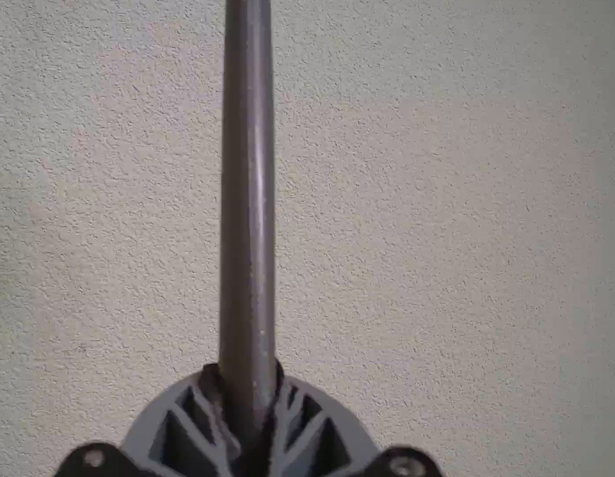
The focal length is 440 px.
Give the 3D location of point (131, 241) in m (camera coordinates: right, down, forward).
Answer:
(-0.116, 0.001, 0.276)

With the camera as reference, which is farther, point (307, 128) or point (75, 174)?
point (307, 128)

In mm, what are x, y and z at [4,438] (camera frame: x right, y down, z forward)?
(-191, 128, 234)

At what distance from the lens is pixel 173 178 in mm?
290

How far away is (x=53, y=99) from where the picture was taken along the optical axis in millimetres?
255

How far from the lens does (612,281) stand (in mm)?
521

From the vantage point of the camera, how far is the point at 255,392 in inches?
4.04

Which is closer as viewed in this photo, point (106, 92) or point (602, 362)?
point (106, 92)

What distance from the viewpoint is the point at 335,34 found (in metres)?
0.350

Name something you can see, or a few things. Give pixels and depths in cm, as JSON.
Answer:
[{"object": "slim grey metal bar", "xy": [245, 131], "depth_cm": 11.0}]

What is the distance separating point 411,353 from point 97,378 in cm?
25.5

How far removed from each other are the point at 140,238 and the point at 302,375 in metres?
0.160

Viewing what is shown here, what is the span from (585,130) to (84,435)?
0.588 metres

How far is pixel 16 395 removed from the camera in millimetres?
239

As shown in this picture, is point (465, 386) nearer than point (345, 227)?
No

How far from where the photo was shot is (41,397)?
0.246 meters

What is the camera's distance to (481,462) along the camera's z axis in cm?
41.7

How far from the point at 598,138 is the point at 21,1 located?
59.7 centimetres
